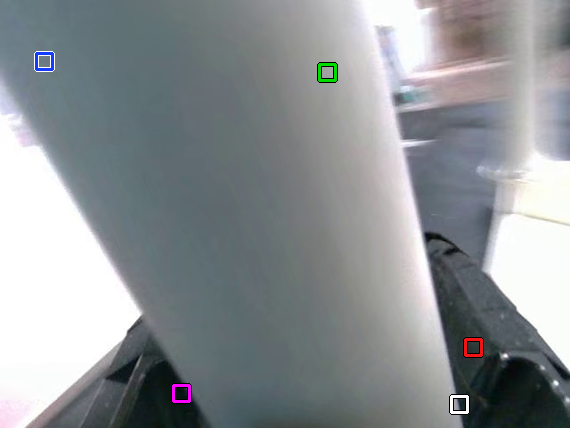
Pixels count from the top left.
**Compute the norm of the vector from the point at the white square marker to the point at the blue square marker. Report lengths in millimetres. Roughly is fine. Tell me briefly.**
79 millimeters

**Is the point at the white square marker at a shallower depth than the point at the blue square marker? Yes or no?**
no

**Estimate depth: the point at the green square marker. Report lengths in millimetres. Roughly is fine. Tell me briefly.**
Maybe 42 millimeters.

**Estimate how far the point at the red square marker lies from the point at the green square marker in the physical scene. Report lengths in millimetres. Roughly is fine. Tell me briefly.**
Estimated: 52 millimeters.

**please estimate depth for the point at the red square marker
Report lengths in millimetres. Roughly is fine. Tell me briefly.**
61 millimeters, roughly.

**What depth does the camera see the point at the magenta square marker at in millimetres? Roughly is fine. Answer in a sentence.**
I'd say 63 millimeters.

